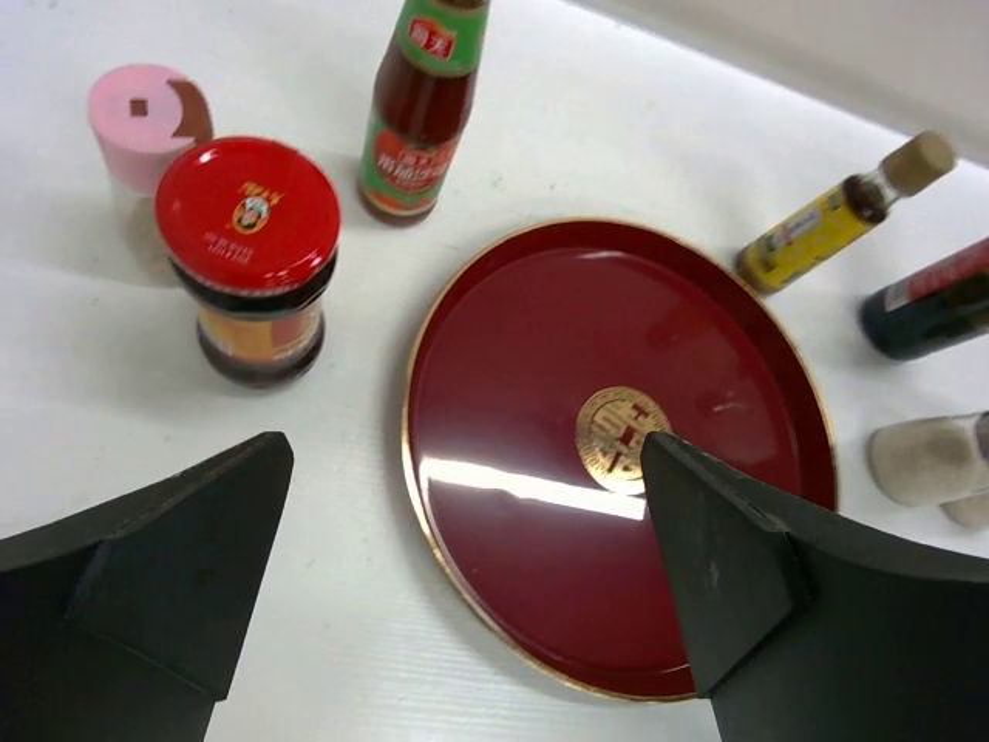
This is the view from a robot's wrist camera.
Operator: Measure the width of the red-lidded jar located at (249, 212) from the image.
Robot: 0.062 m.
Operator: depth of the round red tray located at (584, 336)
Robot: 0.408 m.
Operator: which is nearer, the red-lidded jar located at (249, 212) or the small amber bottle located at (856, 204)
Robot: The red-lidded jar.
